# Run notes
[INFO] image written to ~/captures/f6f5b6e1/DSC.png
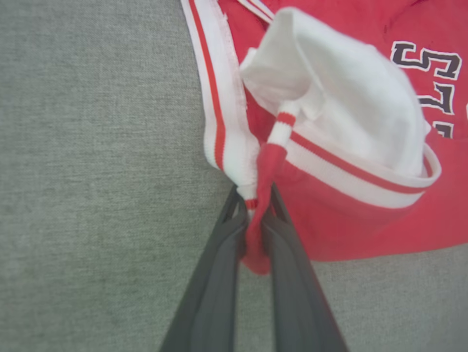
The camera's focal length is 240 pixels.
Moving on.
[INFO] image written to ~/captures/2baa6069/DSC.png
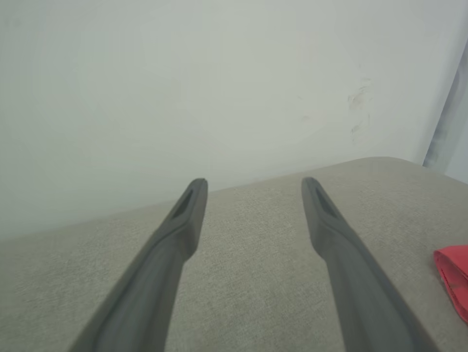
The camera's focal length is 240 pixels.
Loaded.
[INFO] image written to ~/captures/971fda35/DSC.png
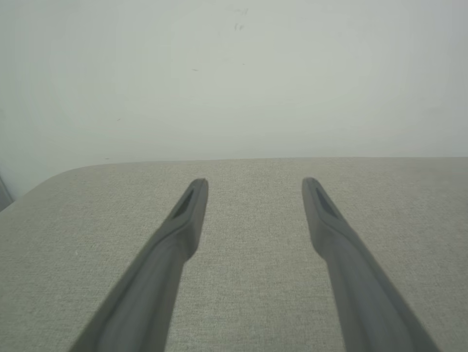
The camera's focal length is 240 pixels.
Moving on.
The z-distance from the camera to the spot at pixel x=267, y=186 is 0.39 m.
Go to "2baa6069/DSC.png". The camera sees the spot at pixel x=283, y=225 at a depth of 0.31 m.
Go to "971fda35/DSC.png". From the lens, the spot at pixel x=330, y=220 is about 0.08 m away.
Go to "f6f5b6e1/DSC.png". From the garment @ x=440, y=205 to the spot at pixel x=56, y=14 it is 0.26 m.
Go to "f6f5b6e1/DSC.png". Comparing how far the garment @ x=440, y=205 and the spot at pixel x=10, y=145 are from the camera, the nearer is the spot at pixel x=10, y=145.
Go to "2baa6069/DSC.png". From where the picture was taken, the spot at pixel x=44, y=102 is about 0.40 m away.
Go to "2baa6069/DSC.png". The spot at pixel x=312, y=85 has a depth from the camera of 0.58 m.
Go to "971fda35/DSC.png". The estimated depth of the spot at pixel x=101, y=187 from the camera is 0.43 m.
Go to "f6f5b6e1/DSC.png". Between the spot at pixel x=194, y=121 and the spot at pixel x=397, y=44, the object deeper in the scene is the spot at pixel x=397, y=44.
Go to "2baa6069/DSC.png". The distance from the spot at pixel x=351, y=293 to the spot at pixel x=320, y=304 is 0.18 m.
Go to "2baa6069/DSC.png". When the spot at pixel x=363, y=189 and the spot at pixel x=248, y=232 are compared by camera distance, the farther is the spot at pixel x=363, y=189.
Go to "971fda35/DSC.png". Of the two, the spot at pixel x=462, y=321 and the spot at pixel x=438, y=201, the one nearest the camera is the spot at pixel x=462, y=321.
